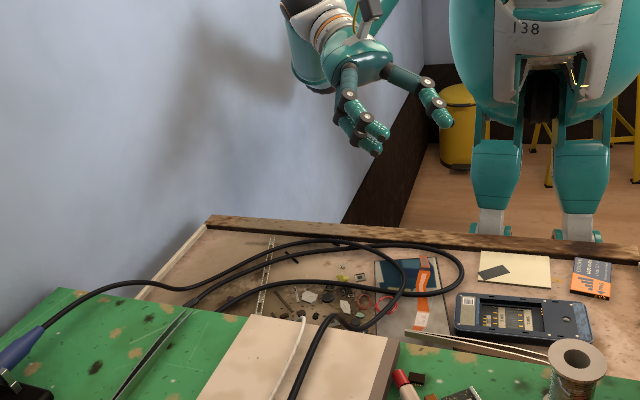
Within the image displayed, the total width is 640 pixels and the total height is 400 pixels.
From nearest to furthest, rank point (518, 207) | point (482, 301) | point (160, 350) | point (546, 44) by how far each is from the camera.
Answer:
point (160, 350) < point (482, 301) < point (546, 44) < point (518, 207)

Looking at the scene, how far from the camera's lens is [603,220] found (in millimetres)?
1875

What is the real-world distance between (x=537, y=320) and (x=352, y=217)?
100.1 cm

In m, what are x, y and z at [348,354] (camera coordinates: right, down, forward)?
(0.021, 0.112, 0.343)

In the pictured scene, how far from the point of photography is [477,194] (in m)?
1.158

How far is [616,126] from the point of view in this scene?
231.1 cm

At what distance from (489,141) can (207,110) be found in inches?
27.76

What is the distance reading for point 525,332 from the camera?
1.380 ft

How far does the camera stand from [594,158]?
1.048 meters

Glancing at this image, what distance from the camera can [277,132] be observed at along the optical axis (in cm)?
96.0

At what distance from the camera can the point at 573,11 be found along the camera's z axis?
31.22 inches

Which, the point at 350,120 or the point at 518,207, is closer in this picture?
the point at 350,120

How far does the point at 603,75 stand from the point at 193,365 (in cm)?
87.0

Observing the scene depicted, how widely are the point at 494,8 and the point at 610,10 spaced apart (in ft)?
0.600

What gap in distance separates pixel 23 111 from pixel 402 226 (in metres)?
1.732

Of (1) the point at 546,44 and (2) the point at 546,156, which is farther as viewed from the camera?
(2) the point at 546,156

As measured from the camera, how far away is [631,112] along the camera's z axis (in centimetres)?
225.5

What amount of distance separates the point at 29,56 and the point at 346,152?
979mm

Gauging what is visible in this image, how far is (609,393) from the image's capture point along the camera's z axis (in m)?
0.299

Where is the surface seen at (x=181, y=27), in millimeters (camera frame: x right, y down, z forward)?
(-196, -244, 669)

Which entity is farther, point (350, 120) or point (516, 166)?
point (516, 166)

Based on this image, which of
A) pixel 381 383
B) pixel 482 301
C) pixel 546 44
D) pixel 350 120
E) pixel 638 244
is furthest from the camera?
pixel 638 244

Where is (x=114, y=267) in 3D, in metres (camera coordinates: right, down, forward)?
(-0.250, 0.082, 0.576)
